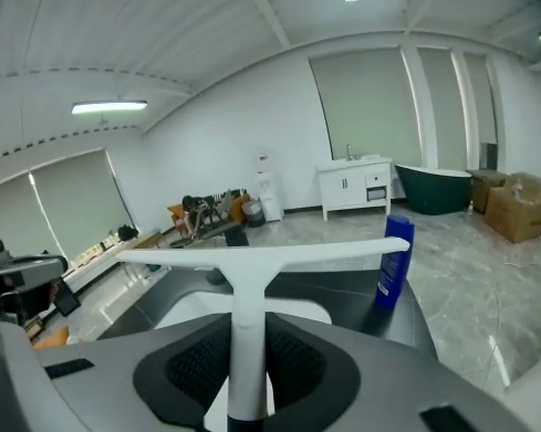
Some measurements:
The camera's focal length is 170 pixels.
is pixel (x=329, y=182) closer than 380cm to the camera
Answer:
Yes.
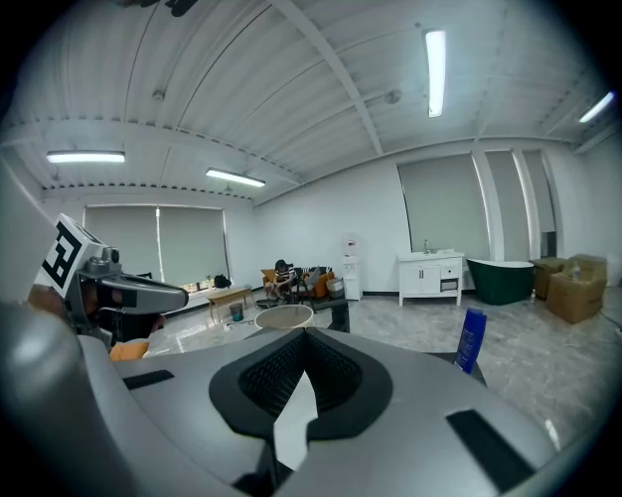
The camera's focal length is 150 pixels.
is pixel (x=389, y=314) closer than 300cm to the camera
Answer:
Yes.
